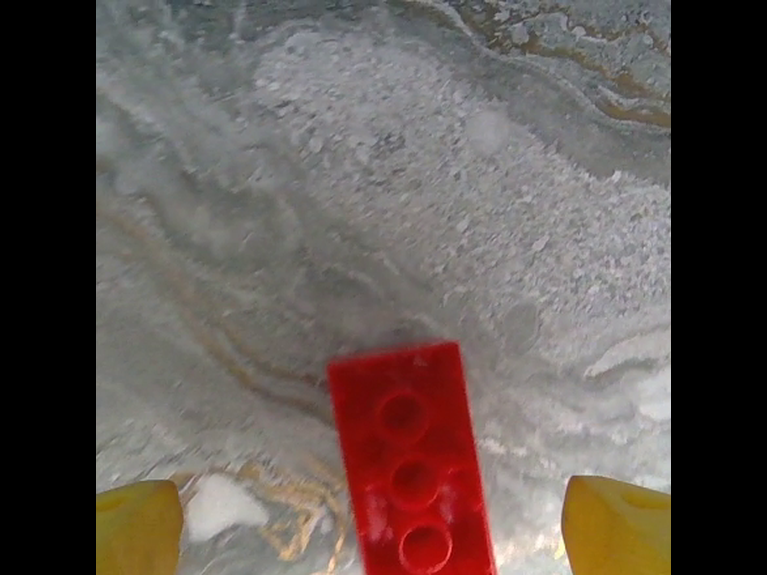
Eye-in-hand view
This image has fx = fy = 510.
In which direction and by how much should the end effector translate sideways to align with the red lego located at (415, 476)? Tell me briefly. Looks like 1.1cm right.
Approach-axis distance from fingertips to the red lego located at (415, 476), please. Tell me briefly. About 2.5cm along the axis.
